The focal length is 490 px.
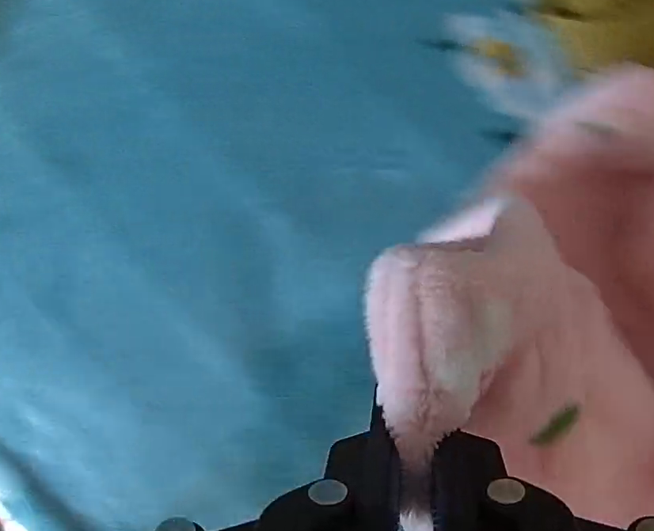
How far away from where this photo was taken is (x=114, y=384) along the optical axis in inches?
10.50

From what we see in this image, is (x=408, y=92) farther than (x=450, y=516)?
Yes

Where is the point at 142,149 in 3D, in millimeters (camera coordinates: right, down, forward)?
(-100, -61, 242)

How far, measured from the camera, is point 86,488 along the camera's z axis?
11.54 inches

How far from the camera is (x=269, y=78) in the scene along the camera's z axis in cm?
22.0

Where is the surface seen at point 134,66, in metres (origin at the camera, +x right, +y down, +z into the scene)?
(-0.110, -0.108, 0.237)

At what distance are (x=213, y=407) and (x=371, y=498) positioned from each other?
197mm

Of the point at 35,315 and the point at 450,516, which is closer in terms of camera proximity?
the point at 450,516

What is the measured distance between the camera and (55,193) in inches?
10.15

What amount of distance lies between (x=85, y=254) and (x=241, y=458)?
147 millimetres

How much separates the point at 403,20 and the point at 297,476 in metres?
0.244

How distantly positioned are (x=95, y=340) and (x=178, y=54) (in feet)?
0.549

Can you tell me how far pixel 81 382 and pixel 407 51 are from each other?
266 mm

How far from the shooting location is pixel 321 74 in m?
0.215

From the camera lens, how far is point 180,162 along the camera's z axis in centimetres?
23.7

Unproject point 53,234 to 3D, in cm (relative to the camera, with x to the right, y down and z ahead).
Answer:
(-16.8, -1.9, 26.2)

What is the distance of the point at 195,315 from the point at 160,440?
0.086 metres

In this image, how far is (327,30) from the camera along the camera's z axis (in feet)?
0.698

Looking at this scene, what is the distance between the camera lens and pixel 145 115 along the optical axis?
9.42 inches

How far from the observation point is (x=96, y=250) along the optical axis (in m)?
0.259

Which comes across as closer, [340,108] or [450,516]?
[450,516]
